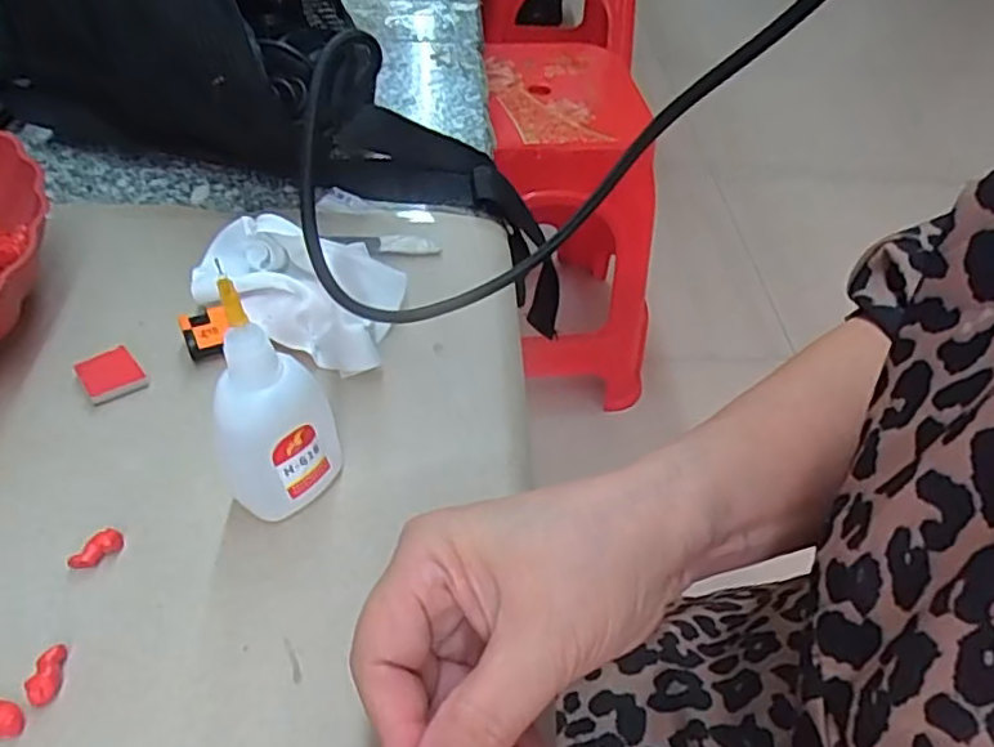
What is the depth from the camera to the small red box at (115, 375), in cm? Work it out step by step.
Edges: (81, 387), (139, 363)
True span across the line of sight ≈ 2.8 cm
Apparent span = sqrt((139 - 81)^2 + (387 - 363)^2) = 63 px
Focal length ≈ 760 px
Depth = focal length * true span / apparent span = 760 * 2.8 / 63 = 33.8 cm
